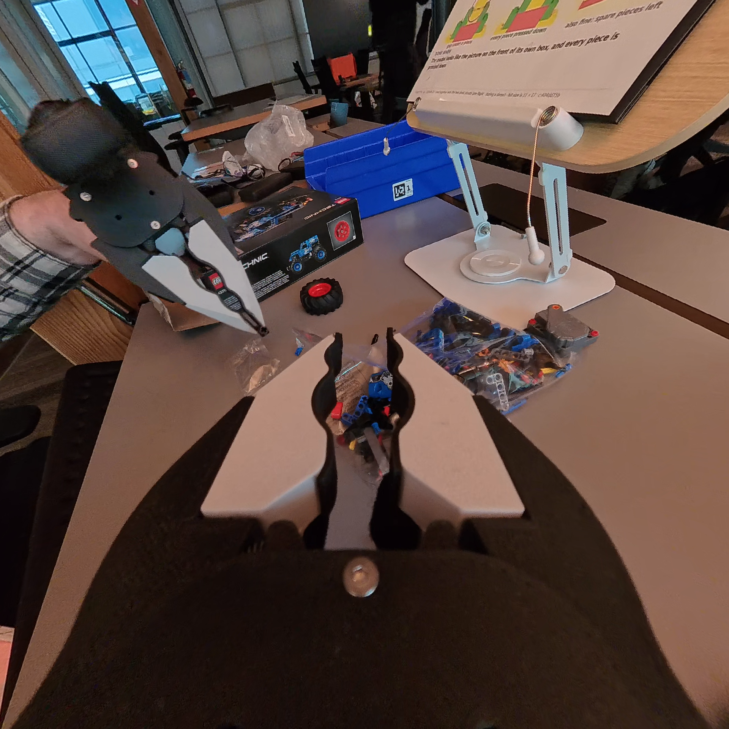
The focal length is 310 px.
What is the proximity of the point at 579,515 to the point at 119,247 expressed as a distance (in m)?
0.314

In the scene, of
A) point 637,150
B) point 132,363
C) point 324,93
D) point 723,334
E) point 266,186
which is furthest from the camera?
point 324,93

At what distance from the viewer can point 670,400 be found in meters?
0.238

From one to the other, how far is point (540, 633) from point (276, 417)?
0.069m

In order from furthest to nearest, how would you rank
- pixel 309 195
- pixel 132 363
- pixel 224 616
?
1. pixel 309 195
2. pixel 132 363
3. pixel 224 616

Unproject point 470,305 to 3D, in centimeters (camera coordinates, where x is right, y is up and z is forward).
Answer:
(12.3, 6.8, 35.7)

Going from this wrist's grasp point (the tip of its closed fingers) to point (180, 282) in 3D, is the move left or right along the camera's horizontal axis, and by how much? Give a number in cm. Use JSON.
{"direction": "left", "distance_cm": 15.5}

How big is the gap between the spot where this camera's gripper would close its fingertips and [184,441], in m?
0.245

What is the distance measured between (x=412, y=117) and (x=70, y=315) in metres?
0.771

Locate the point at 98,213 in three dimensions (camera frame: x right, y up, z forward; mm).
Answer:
(-194, 110, 223)

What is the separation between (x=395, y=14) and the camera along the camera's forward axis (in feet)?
6.381

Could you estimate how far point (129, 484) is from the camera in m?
0.274

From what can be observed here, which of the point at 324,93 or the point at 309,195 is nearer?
the point at 309,195

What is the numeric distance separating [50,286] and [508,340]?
0.458 m

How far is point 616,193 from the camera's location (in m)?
1.837

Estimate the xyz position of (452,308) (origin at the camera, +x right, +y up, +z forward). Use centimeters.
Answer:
(9.4, 6.1, 32.9)

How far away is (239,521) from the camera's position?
0.200 ft

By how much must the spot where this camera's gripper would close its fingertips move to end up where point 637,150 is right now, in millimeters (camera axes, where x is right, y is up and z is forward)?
(158, 110, 25)

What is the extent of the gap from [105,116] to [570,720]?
264 millimetres

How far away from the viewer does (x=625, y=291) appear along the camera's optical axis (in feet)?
1.086

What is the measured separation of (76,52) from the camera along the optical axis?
14.945 ft

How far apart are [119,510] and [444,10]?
126.4 cm

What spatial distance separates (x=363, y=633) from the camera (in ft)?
0.142

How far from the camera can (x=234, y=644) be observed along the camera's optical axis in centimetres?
4.2

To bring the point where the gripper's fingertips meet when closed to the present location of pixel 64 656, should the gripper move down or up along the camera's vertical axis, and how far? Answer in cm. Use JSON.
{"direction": "down", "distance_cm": 5.8}

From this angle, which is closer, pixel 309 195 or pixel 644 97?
pixel 644 97
